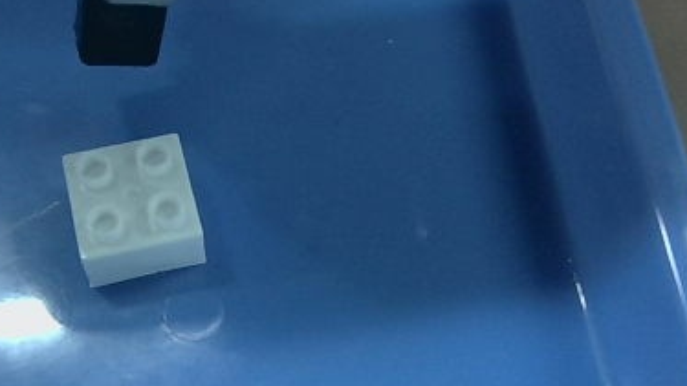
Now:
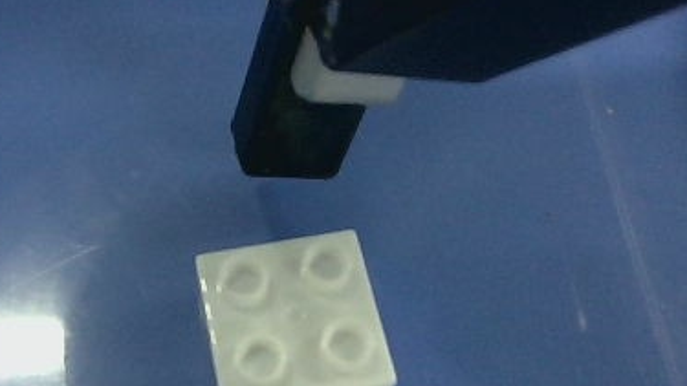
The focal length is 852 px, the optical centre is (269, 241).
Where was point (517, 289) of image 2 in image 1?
[309, 175]
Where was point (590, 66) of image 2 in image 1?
[378, 7]
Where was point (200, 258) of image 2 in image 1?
[65, 158]
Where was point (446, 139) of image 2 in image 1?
[263, 67]
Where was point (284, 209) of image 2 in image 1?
[140, 123]
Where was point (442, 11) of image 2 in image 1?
moved
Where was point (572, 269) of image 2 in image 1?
[351, 159]
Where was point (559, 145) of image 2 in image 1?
[349, 68]
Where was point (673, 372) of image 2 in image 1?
[418, 228]
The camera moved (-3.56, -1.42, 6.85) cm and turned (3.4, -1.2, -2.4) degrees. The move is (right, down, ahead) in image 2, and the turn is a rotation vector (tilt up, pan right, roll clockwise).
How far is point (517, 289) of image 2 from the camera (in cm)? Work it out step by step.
Match in image 1: (309, 175)
Lens distortion: small
With the camera's turn undone = (309, 175) rotated by (-3.4, 1.2, 2.4) degrees = (328, 228)
Disparity in x = 328 - 517 = -189 px
Pixels from centre = 328 - 269 = 59 px
Depth = (focal length * move right - pixels from centre * move ahead) / disparity = (852 * (-3.56) - 59 * 6.85) / (-189) = (-3033.12 - 404.15) / (-189) = -3437.27 / (-189) = 18.2 cm
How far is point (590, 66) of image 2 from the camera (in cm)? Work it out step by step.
Match in image 1: (378, 7)
Lens distortion: small
With the camera's turn undone = (378, 7) rotated by (-3.4, 1.2, 2.4) degrees = (403, 65)
Disparity in x = 403 - 590 = -187 px
Pixels from centre = 403 - 269 = 134 px
Depth = (focal length * move right - pixels from centre * move ahead) / disparity = (852 * (-3.56) - 134 * 6.85) / (-187) = (-3033.12 - 917.9) / (-187) = -3951.02 / (-187) = 21.1 cm
